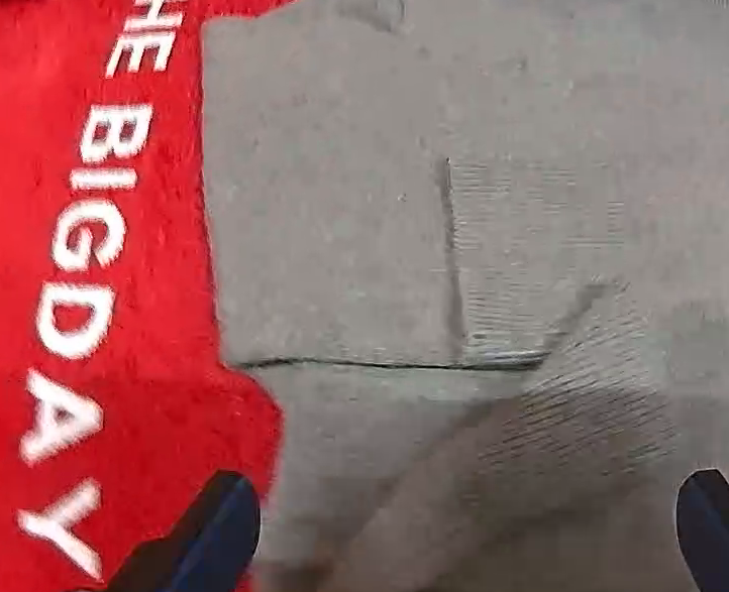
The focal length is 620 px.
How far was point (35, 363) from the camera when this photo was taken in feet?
0.741

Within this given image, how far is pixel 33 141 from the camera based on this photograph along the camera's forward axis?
10.55 inches

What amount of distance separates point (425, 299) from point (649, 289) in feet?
0.278

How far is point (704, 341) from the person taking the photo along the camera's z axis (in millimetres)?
209

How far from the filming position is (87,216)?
0.807 feet

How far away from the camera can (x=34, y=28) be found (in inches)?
11.94

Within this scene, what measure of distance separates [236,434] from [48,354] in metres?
0.087

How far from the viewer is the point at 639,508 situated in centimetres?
19.0

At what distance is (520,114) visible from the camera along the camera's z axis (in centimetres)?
24.2

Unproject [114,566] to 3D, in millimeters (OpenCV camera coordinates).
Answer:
(-94, 95, 199)

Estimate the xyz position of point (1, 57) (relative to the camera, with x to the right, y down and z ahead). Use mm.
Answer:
(-216, -136, 301)

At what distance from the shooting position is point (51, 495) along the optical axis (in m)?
0.209

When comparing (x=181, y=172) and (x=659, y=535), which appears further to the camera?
(x=181, y=172)

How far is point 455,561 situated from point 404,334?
78 mm

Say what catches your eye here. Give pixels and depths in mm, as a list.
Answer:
- grey sweater (623,348): 209 mm

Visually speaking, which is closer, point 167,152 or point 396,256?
point 396,256

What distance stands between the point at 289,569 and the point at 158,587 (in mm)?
122

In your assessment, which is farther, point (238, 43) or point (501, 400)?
point (238, 43)
